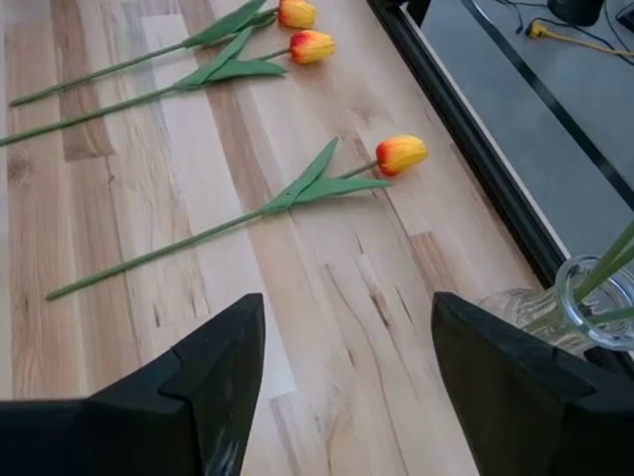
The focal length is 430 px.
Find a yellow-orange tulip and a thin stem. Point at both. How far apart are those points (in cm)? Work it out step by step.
Yellow-orange tulip: pixel (402, 151), depth ≈ 37.7 cm
Thin stem: pixel (155, 255), depth ≈ 32.8 cm
Offset in the image plane ≈ 21.9 cm
Depth offset = 37.7 - 32.8 = 4.9 cm
Total distance = √(offset in the image plane² + depth offset²) = √(21.9² + 4.9²) = 22.4 cm
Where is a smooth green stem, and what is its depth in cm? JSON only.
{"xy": [123, 65], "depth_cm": 41.9}
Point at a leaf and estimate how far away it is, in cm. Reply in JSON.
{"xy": [231, 21], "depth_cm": 45.9}
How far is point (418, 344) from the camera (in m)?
0.32
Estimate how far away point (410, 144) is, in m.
0.38
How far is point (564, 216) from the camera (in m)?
1.54
